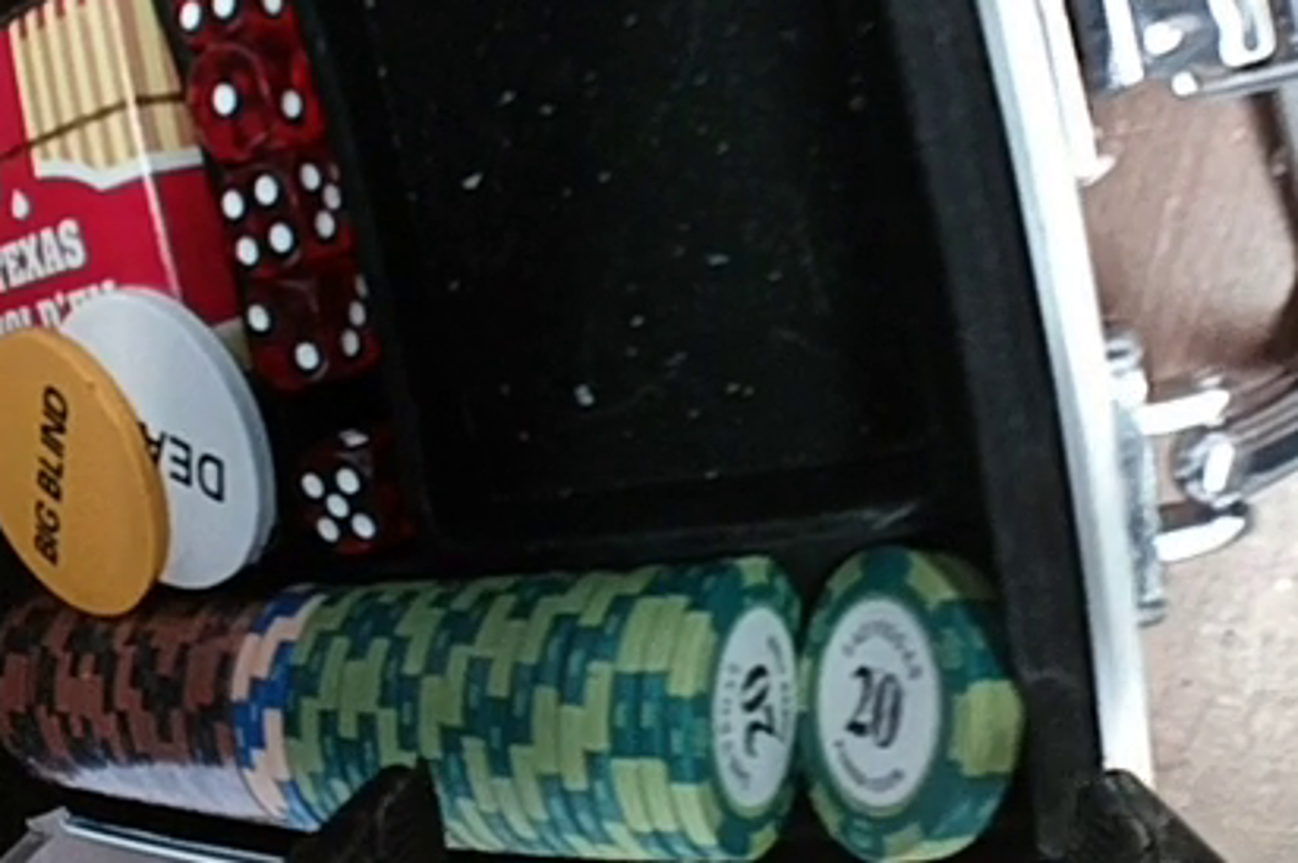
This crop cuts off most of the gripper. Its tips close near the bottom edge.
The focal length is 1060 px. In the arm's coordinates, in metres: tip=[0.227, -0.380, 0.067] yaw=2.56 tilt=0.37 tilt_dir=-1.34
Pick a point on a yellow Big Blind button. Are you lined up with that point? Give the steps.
Yellow Big Blind button: pixel (61, 455)
Where the gripper would land: (817, 696)
Gap right in the picture ~ -0.117 m
Gap up in the picture ~ 0.019 m
Picture right, in the arm's axes = (cos(yaw), sin(yaw)) = (cos(2.56), sin(2.56)) = (-0.836, 0.549)
Picture up, in the arm's axes = (-sin(yaw), cos(yaw)) = (-0.549, -0.836)
Move = gap right * picture right + gap up * picture up = -0.117 * (-0.836, 0.549) + 0.019 * (-0.549, -0.836) = (0.087, -0.080) m
Goal = tip + move = (0.227, -0.380) + (0.087, -0.080) = (0.314, -0.460) m
Distance to move = sqrt(0.087**2 + (-0.080)**2) = 0.118 m
Lined up (within 0.02 m)? 0.118 >= 0.02, so no
